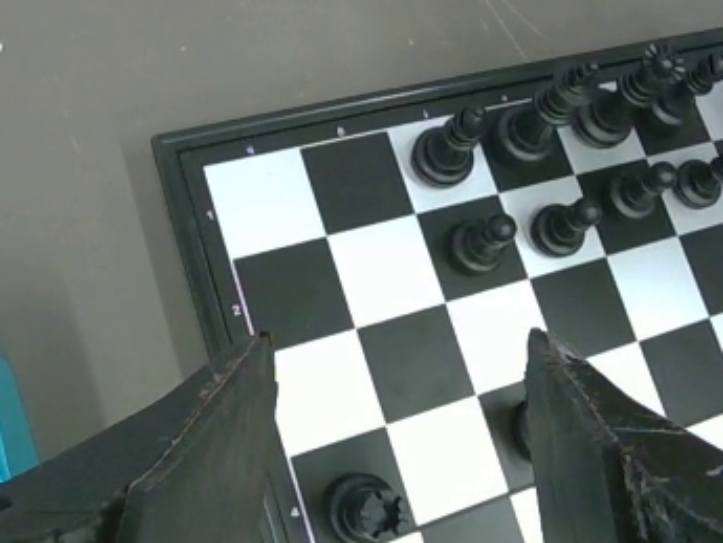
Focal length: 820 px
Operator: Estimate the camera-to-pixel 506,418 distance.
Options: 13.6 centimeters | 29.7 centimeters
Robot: 29.7 centimeters
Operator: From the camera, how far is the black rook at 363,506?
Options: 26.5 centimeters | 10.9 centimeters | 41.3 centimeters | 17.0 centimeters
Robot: 26.5 centimeters
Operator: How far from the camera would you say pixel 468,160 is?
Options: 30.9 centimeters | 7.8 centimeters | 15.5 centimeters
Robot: 30.9 centimeters
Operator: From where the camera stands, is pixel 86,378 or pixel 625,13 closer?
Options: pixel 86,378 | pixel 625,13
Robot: pixel 86,378
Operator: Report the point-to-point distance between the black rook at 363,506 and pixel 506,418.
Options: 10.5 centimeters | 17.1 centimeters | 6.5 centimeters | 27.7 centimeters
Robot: 6.5 centimeters
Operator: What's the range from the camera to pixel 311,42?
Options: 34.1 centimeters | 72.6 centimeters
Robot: 34.1 centimeters
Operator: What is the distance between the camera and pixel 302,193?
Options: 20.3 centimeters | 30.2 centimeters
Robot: 30.2 centimeters
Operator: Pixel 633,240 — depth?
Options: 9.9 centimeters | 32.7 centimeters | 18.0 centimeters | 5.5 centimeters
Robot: 32.7 centimeters
